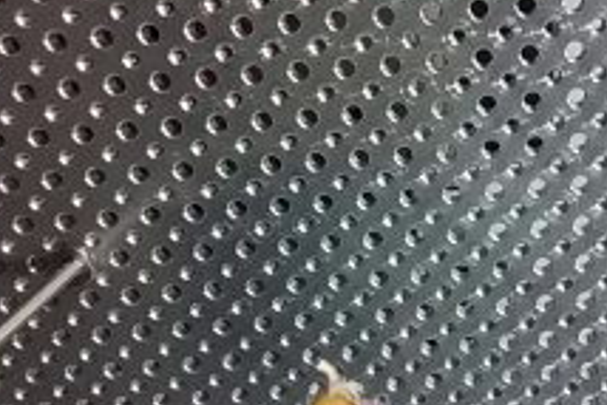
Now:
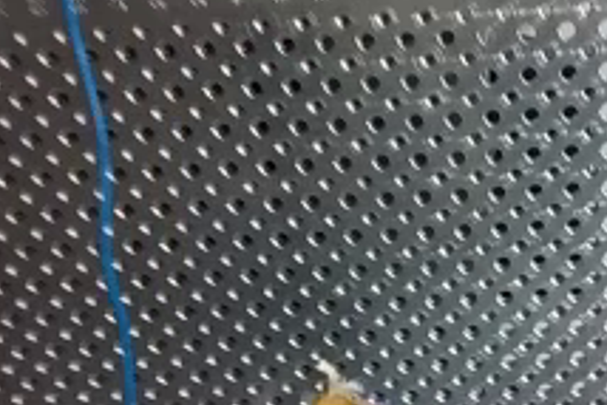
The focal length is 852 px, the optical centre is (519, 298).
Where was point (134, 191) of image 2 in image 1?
out of view
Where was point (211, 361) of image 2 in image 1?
[51, 117]
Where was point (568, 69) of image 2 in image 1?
out of view
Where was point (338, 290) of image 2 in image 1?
[209, 7]
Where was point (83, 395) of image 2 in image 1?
out of view
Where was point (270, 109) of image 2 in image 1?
out of view
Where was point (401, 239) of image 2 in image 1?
out of view
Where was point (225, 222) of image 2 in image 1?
out of view
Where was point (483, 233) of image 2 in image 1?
out of view
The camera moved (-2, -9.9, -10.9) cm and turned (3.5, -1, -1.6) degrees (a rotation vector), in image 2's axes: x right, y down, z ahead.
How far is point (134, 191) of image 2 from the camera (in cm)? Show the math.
Same point in image 1: out of view, so can't triangulate
Estimated depth ~ 45.7 cm
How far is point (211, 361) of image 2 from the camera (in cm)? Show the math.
Same point in image 1: (51, 117)
Lens distortion: small
With the camera's turn undone = (51, 117) rotated by (-3.5, 1, 1.6) degrees = (80, 160)
Disparity in y = 160 - 361 = -201 px
Pixels from centre = 160 - 298 = -138 px
Depth = (focal length * move down - pixels from centre * move ahead) / disparity = (852 * (-9.9) - (-138) * (-10.9)) / (-201) = (-8434.8 - 1504.2) / (-201) = -9939 / (-201) = 49.4 cm
